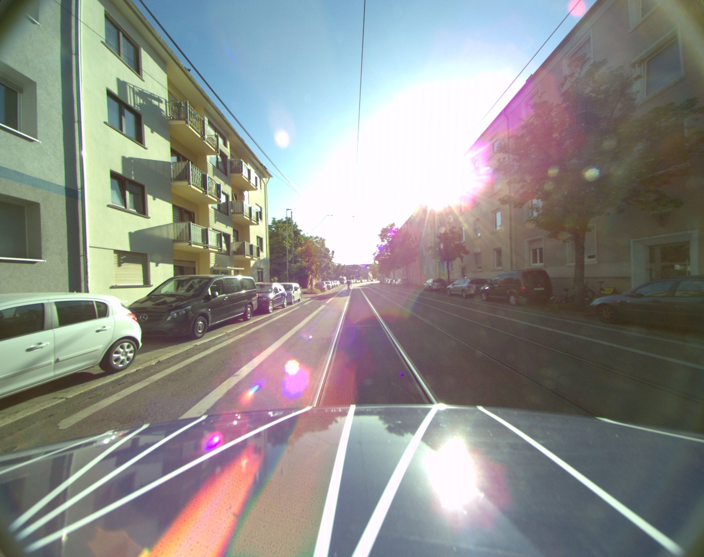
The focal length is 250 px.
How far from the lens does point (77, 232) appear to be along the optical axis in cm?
720

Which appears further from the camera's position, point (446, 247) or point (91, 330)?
point (446, 247)

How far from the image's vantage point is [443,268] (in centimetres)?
3373

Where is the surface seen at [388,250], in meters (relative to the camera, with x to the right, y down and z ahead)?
(7.57, -6.58, 53.09)

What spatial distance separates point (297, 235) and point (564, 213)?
32282 mm

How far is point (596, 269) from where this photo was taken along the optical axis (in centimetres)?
1203

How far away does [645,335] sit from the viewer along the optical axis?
6.94 meters

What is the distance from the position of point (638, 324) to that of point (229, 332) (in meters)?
12.4

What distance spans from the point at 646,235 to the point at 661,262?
1.19m

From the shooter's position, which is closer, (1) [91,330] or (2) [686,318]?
(1) [91,330]

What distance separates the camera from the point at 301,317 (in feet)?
38.3

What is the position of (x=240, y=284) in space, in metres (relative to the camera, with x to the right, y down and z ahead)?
(-4.47, 0.11, 9.77)

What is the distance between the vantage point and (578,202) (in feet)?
30.0

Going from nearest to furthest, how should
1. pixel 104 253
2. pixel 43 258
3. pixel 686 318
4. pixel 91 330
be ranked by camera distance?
pixel 91 330, pixel 686 318, pixel 43 258, pixel 104 253

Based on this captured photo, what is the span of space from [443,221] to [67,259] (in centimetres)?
3308

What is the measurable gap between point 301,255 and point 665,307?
92.4 feet

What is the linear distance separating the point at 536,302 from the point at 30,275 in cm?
1789

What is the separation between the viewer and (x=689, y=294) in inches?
239

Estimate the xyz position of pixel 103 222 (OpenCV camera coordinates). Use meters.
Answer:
(-8.24, -1.93, 8.15)

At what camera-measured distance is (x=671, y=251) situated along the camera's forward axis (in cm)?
1056

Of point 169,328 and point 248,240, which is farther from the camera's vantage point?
point 248,240

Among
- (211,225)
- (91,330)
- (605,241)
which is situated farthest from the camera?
(211,225)

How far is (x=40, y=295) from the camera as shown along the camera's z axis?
6337 mm
